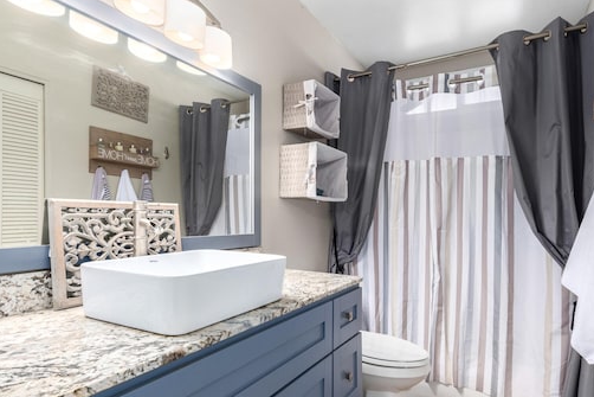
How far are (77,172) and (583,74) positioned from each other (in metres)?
2.24

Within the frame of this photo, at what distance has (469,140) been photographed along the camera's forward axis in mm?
2097

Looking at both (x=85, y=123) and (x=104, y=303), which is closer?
(x=104, y=303)

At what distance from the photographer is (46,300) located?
932mm

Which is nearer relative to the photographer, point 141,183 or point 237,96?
point 141,183

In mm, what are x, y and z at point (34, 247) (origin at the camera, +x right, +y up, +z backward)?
(-689, -129, -917)

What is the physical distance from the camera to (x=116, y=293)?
789 millimetres

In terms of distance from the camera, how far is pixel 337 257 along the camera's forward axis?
237 cm

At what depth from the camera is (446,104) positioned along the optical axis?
2164mm

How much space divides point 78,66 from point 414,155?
184 centimetres

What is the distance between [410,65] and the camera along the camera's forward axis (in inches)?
84.9

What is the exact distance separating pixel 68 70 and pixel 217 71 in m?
0.59

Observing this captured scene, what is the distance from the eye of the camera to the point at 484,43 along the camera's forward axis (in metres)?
2.37

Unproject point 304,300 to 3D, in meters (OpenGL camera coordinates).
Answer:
(0.02, -0.31, -1.05)

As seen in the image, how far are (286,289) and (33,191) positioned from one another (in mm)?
786

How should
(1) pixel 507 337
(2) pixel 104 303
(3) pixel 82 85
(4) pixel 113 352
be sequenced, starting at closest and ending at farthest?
1. (4) pixel 113 352
2. (2) pixel 104 303
3. (3) pixel 82 85
4. (1) pixel 507 337

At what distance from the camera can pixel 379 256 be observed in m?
2.31

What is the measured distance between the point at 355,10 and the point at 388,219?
1.27 m

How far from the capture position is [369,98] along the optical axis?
2.29 m

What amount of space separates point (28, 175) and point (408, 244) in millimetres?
1966

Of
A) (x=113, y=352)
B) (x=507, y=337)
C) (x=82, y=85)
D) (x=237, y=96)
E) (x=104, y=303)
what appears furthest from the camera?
(x=507, y=337)

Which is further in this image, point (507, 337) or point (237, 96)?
point (507, 337)

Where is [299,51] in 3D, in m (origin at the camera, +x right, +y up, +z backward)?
(0.02, 0.84, -2.07)
